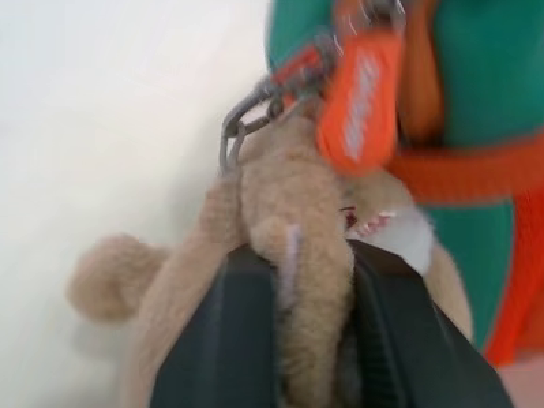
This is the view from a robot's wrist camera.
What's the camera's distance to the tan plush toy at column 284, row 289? About 0.077 meters.
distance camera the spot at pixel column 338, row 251 About 0.081 meters.
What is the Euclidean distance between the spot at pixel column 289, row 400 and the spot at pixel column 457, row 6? About 0.072 meters.
